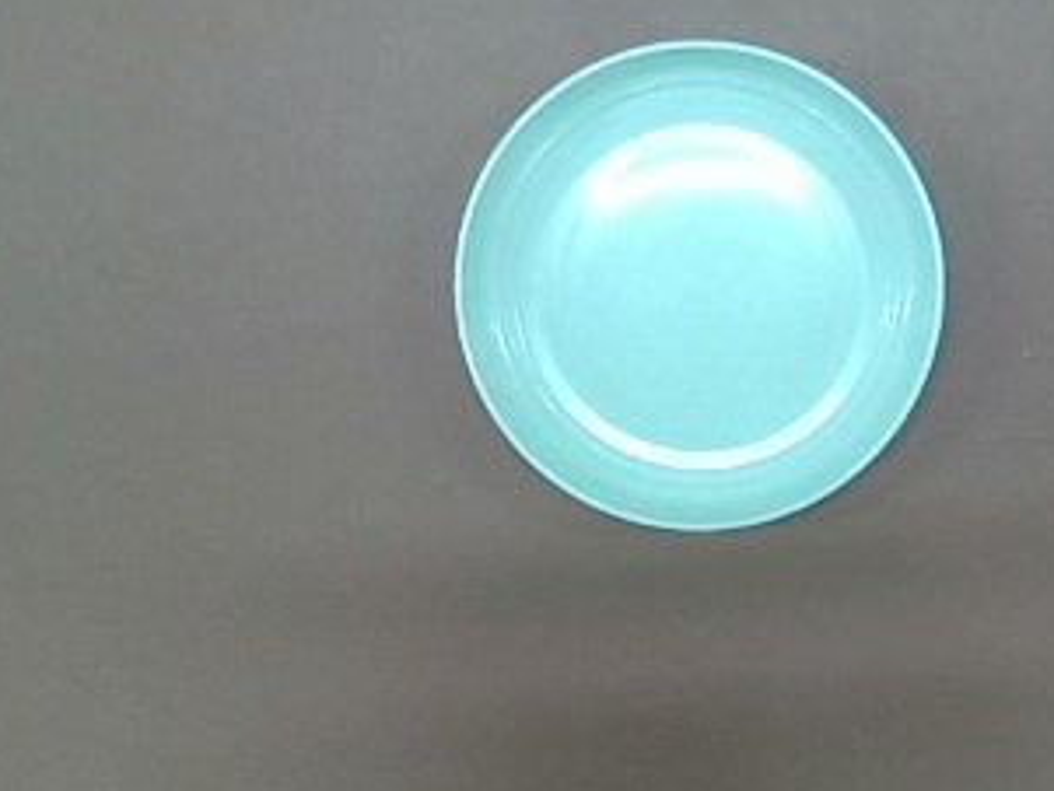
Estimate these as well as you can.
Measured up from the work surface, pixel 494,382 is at 2.0 centimeters.
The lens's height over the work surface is 57.3 centimeters.
